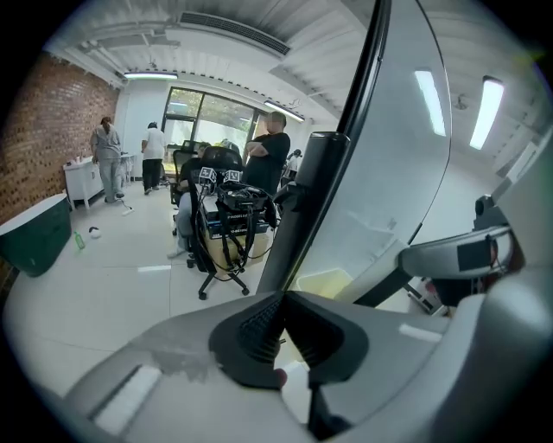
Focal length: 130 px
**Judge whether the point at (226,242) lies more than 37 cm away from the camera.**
yes

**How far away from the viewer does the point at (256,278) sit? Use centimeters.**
126.9 cm

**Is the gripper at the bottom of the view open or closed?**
The gripper is partly open, with a gap between its two black fingers.

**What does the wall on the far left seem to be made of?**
It seems to be made of reddish-brown brick.

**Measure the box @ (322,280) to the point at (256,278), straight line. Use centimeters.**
119.9 cm

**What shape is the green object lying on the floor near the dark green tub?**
It is shaped like a bottle.

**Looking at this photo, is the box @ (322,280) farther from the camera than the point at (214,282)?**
no

